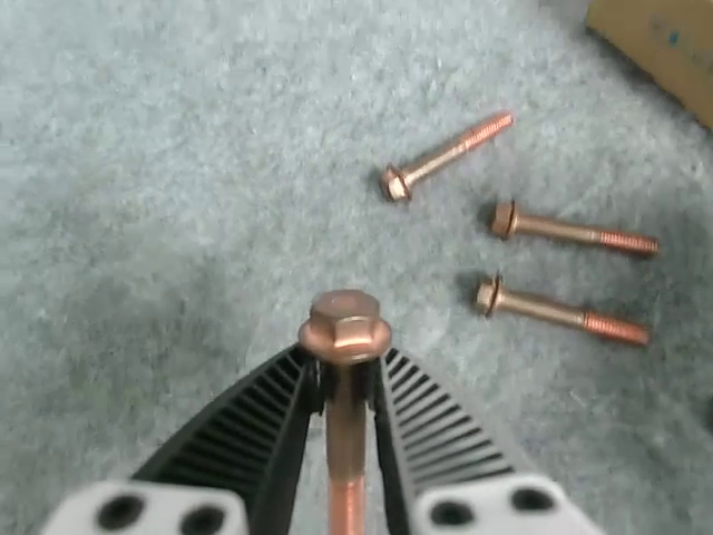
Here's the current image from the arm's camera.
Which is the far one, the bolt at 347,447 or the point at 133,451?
point at 133,451
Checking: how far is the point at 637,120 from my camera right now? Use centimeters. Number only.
25.5
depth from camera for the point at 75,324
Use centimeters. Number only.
25.3
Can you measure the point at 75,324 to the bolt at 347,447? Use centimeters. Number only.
18.9
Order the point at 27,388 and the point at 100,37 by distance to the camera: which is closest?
point at 27,388
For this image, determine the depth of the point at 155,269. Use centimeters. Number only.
25.8
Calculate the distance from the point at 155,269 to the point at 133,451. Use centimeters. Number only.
8.8
